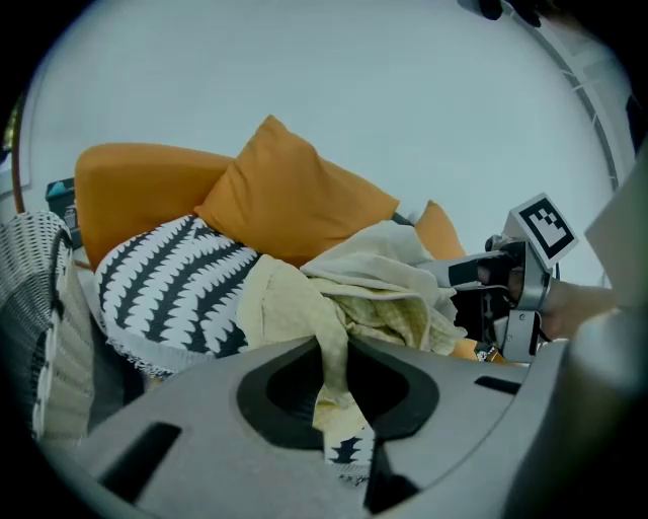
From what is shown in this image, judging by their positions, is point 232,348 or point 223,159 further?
point 223,159

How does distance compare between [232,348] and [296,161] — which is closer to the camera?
[232,348]

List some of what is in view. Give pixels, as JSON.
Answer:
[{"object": "garment", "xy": [375, 279]}]

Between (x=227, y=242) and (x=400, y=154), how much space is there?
63.5 centimetres

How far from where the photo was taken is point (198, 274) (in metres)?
0.209

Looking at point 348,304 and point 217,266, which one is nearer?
point 348,304

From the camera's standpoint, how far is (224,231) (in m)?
0.313

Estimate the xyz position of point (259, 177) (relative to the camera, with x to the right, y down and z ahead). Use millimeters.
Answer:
(-158, -192, 318)

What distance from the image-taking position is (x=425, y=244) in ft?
1.219

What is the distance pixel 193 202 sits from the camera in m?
0.291

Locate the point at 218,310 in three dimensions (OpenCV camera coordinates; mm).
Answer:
(-158, 74, 190)

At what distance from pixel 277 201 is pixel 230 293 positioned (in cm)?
22.5

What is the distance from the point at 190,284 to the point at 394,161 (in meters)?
0.687

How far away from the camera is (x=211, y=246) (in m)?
0.264

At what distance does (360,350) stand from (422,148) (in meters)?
0.693

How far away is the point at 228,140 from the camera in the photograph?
53.0 cm

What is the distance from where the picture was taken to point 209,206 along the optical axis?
302 mm

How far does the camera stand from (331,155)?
52.3 cm
